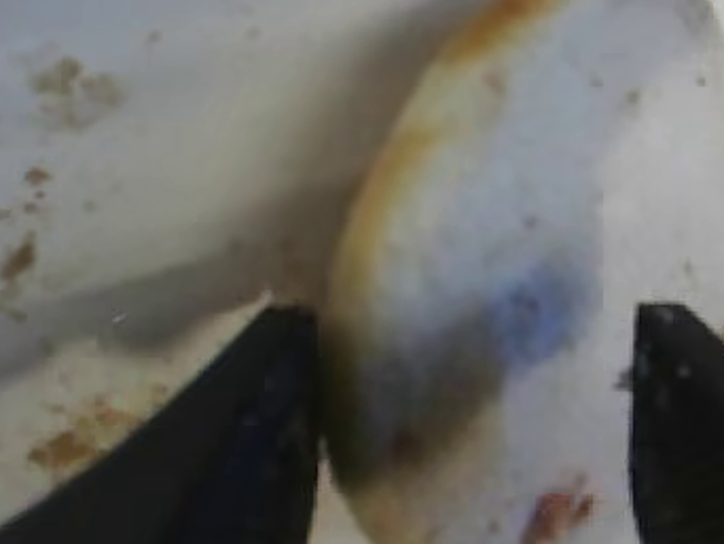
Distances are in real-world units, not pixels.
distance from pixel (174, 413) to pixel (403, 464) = 4.1 cm
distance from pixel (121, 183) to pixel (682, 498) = 7.9 cm
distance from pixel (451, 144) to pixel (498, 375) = 3.1 cm
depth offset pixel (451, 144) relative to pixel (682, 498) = 2.6 cm
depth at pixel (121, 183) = 13.7 cm
